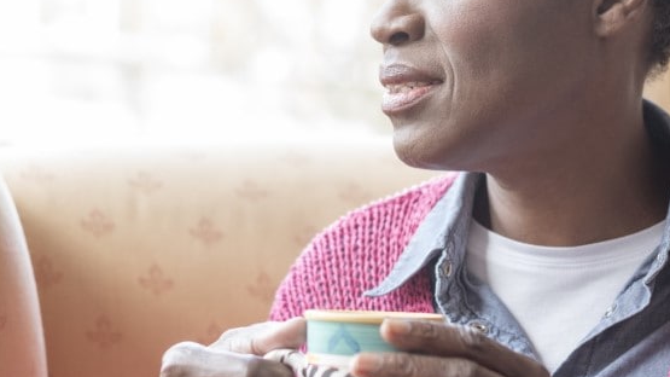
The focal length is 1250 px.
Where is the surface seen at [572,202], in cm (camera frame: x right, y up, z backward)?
(24, -1, -126)

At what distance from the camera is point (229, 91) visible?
217 cm

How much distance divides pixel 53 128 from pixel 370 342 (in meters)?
1.38

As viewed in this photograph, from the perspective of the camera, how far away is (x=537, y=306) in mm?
1246

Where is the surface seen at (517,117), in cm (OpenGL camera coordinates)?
(17, 7, -118)

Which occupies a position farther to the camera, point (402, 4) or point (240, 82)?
point (240, 82)

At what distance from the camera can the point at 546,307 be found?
48.9 inches

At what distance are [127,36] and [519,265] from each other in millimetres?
1057

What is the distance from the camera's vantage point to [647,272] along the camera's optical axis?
3.94 feet

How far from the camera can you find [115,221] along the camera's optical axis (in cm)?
155

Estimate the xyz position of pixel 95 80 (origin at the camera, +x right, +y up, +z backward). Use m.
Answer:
(-0.41, 0.18, -2.10)

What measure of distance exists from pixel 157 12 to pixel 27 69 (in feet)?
0.80

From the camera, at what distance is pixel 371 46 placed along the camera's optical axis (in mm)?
2274

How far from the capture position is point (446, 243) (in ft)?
4.12

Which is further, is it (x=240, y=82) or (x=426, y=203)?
(x=240, y=82)

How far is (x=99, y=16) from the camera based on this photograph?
6.88ft

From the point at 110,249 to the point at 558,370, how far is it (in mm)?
609

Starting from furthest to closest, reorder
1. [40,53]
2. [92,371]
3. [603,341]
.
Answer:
[40,53], [92,371], [603,341]

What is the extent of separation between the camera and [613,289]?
123cm

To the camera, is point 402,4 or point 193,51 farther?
point 193,51

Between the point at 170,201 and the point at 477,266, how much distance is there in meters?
0.47

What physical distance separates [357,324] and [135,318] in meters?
0.77

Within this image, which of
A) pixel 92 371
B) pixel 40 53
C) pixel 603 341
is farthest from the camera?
pixel 40 53
